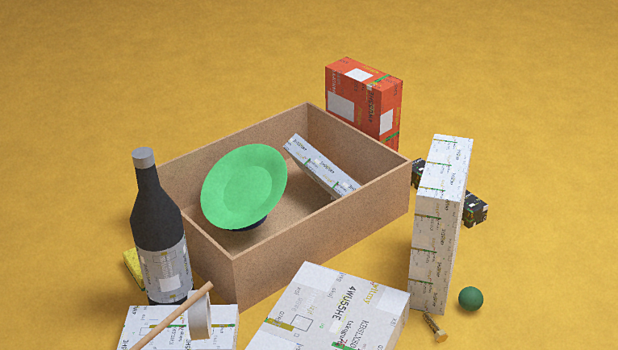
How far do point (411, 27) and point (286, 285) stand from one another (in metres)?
1.122

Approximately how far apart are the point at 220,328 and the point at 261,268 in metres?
0.116

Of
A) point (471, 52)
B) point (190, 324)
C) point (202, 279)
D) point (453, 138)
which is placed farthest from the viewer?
point (471, 52)

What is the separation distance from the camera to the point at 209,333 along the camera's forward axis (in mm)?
682

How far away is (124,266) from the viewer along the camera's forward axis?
1170mm

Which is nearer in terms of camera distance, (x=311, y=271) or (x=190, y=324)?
(x=190, y=324)

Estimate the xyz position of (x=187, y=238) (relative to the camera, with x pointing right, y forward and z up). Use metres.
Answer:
(-0.206, 1.117, -0.107)

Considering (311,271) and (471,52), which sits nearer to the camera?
(311,271)

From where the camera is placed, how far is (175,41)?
6.364 ft

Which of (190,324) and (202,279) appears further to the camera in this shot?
(202,279)

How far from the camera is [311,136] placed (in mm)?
1429

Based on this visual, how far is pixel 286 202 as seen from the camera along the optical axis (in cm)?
130.5

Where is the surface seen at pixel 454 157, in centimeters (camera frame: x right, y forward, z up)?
(22.3, 101.1, 2.7)

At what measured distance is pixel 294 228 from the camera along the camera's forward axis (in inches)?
42.05

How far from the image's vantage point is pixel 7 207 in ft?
4.313

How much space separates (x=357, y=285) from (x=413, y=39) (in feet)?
3.488

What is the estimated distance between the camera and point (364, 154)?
1.304m

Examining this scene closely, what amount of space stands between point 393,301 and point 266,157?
371 mm

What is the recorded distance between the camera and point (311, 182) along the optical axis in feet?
4.447

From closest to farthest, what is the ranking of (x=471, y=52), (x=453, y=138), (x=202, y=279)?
1. (x=453, y=138)
2. (x=202, y=279)
3. (x=471, y=52)

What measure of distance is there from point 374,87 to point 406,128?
0.317m

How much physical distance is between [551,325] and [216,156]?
673 millimetres

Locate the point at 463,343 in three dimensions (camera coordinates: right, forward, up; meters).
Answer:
(0.238, 1.015, -0.259)
